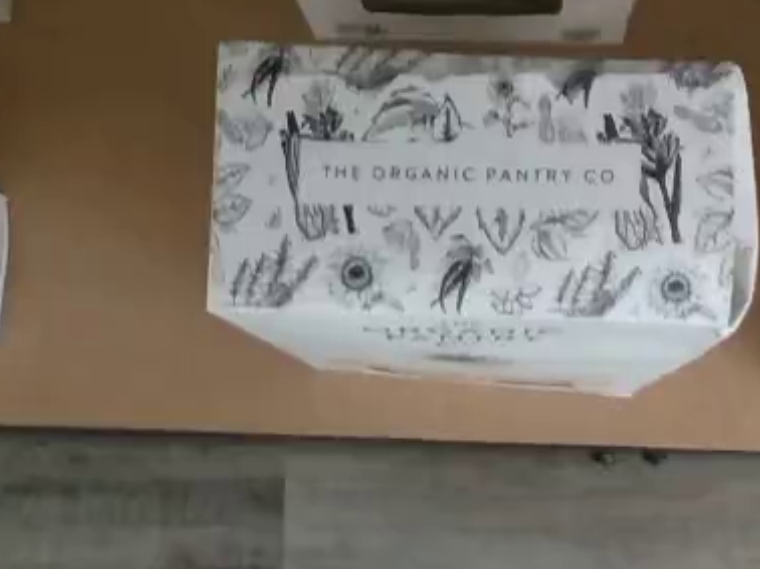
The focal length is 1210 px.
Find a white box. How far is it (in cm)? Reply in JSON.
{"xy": [471, 218], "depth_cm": 27.1}
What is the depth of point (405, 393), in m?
0.452
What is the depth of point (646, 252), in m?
0.267
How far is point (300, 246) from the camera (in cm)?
27.6
